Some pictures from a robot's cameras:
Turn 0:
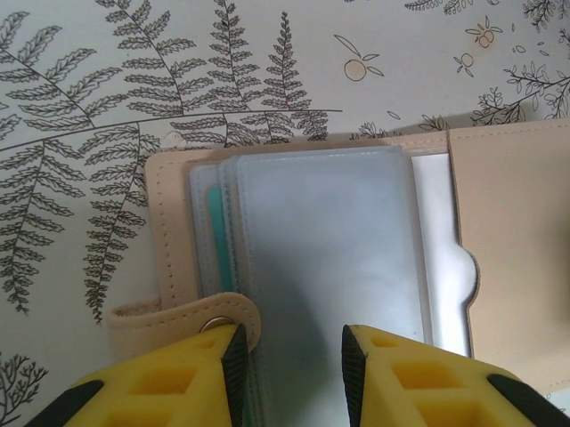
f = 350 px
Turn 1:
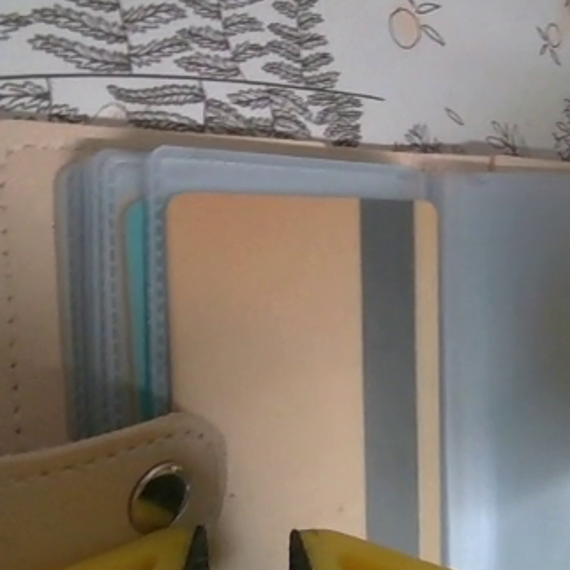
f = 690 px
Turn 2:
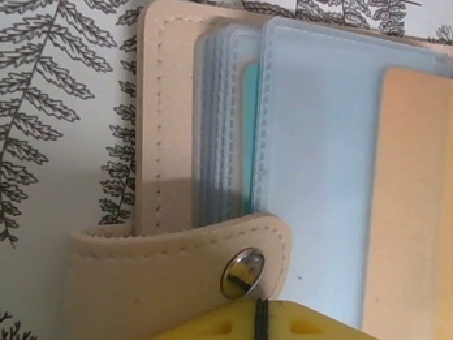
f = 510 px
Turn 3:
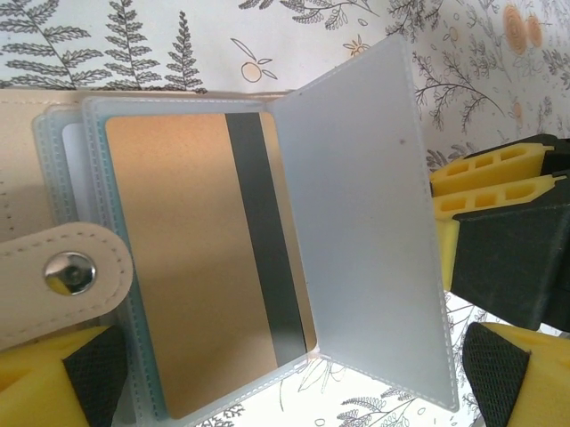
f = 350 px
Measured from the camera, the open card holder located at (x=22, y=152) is 91 millimetres away.
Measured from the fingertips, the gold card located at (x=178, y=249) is 42 millimetres away.
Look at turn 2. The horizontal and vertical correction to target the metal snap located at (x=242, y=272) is 3 millimetres to the left and 11 millimetres up.
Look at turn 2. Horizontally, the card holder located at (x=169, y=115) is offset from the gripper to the left.
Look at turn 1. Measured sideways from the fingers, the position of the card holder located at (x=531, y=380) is 63 millimetres to the right.
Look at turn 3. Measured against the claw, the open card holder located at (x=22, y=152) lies left.
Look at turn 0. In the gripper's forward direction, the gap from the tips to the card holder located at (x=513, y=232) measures 44 millimetres.
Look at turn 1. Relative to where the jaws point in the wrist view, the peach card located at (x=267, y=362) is 18 millimetres up.
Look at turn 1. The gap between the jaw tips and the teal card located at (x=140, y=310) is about 37 millimetres.
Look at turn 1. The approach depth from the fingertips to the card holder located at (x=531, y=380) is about 60 millimetres.
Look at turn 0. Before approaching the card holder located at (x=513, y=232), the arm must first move 83 millimetres to the right and 9 millimetres up.
